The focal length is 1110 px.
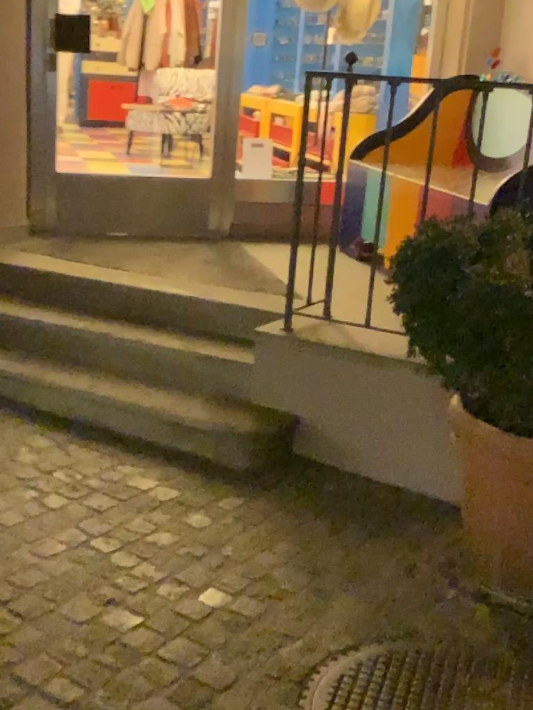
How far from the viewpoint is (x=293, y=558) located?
307cm

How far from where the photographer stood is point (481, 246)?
2790mm

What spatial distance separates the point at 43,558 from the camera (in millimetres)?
2901

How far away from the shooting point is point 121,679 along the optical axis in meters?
2.43

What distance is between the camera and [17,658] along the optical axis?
2.45 metres

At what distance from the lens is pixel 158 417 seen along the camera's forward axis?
12.5ft

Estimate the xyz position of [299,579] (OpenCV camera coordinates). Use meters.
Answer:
(0.09, 0.60, 2.96)

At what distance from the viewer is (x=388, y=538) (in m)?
3.27

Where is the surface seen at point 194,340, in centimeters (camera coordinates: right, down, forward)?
(-27, -6, 422)

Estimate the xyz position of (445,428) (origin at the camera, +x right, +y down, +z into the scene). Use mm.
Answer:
(465, 193, 2941)

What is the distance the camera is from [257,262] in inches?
196

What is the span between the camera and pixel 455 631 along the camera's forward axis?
9.11 ft
